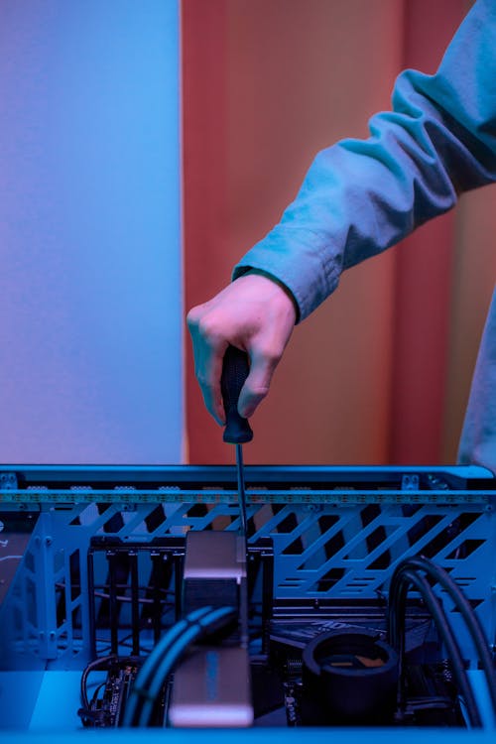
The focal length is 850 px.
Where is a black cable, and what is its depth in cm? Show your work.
Location: (443, 631)
Endpoints: (400, 569), (481, 724)
Size in pixels = sqrt((481 - 400)**2 + (724 - 569)**2) = 175 px
Physical size ~ 14.1 cm
Depth = focal length * physical size / size in pixels = 850 * 14.1 / 175 = 68.5 cm
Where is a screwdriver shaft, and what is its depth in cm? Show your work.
Location: (241, 489)
Endpoints: (238, 444), (245, 539)
Size in pixels = sqrt((245 - 238)**2 + (539 - 444)**2) = 95 px
Physical size ~ 9.0 cm
Depth = focal length * physical size / size in pixels = 850 * 9.0 / 95 = 80.5 cm
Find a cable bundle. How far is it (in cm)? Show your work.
Location: (170, 660)
Endpoints: (123, 722), (220, 607)
Size in pixels = sqrt((220 - 123)**2 + (722 - 607)**2) = 150 px
Physical size ~ 10.9 cm
Depth = focal length * physical size / size in pixels = 850 * 10.9 / 150 = 61.8 cm
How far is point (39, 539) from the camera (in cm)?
86.0
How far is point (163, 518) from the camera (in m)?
0.898
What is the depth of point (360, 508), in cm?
86.9
